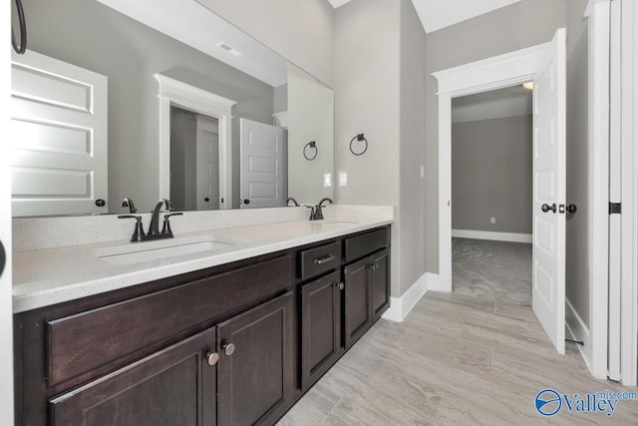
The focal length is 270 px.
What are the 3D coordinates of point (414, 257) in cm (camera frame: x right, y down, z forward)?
(92, 43, 261)

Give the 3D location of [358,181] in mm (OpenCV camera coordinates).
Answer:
(353, -286, 2428)

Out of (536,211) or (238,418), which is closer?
(238,418)

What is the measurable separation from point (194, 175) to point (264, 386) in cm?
105

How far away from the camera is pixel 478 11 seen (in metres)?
2.60

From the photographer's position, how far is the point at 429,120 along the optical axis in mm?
2924

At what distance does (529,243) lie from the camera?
5.47 meters

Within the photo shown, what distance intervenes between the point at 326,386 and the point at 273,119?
66.7 inches

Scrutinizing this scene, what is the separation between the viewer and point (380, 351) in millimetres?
1788

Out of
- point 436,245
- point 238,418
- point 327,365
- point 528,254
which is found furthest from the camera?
point 528,254

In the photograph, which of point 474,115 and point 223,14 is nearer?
point 223,14

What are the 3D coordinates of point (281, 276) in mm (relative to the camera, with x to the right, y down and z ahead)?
(-155, 264, 1122)

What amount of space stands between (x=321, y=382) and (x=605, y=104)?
2.16 m

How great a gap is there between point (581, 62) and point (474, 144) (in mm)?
4775

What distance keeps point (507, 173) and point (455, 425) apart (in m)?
6.07

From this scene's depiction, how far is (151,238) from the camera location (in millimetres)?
1166

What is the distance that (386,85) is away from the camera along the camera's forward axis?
7.41ft

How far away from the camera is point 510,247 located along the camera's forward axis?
511 centimetres

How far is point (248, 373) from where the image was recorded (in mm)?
983

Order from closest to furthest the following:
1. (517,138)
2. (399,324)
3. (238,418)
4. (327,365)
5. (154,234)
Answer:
(238,418), (154,234), (327,365), (399,324), (517,138)

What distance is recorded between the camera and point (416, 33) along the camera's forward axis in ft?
8.58

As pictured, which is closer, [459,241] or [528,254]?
[528,254]

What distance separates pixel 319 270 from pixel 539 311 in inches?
78.2
